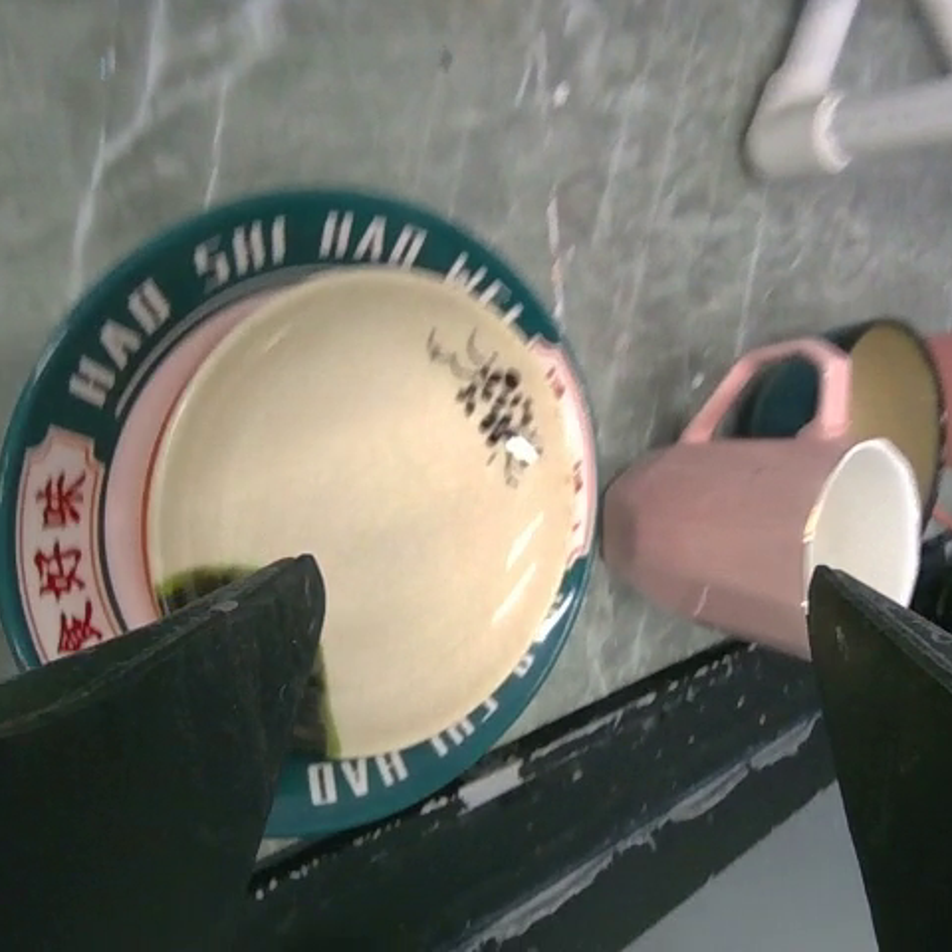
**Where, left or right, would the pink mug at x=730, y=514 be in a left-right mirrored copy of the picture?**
left

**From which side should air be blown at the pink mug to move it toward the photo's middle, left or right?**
right

